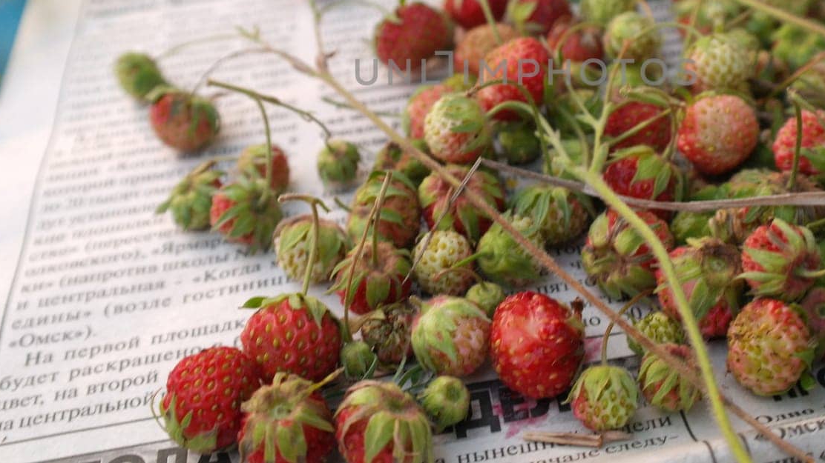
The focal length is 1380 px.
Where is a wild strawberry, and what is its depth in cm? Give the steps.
Location: (536, 344)
Endpoints: (528, 290), (544, 397)
Size in pixels = √((544 − 528)² + (397 − 290)²) = 108 px
Actual size ≈ 1.6 cm
Distance from the camera = focal length × actual size / size in pixels = 1380 × 1.6 / 108 = 20.4 cm
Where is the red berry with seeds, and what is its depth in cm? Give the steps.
Location: (208, 398)
Endpoints: (180, 445), (237, 348)
Size in pixels = √((237 − 180)² + (445 − 348)²) = 113 px
Actual size ≈ 1.6 cm
Distance from the camera = focal length × actual size / size in pixels = 1380 × 1.6 / 113 = 19.5 cm
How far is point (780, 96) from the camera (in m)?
0.244
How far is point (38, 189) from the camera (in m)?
0.250
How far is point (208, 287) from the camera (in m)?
0.229
